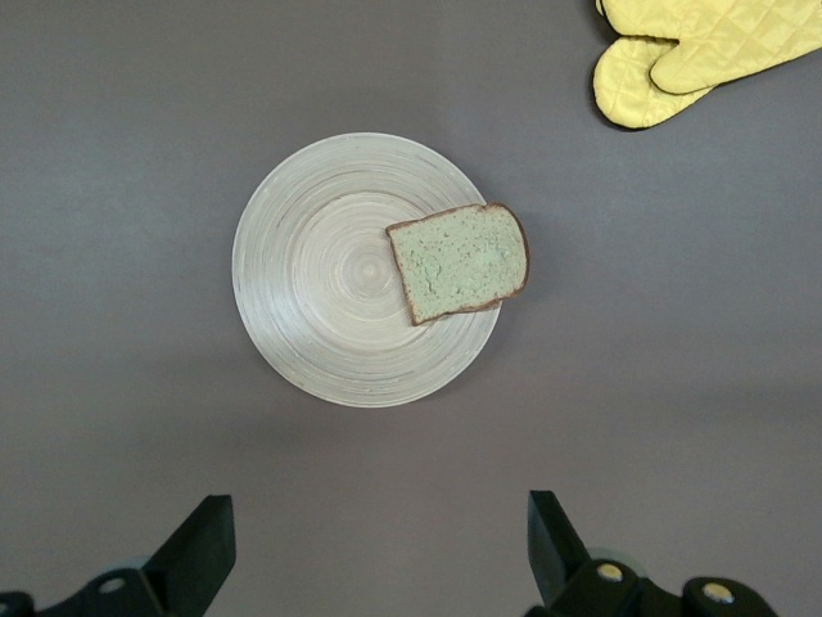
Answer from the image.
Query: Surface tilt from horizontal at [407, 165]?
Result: ~24°
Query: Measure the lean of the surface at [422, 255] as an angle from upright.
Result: ~73°
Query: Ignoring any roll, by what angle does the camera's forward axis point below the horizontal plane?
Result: ~84°
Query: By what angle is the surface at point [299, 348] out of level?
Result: ~24°
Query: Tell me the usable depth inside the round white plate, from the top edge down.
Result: ~31 mm
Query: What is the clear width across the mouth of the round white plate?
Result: ~278 mm
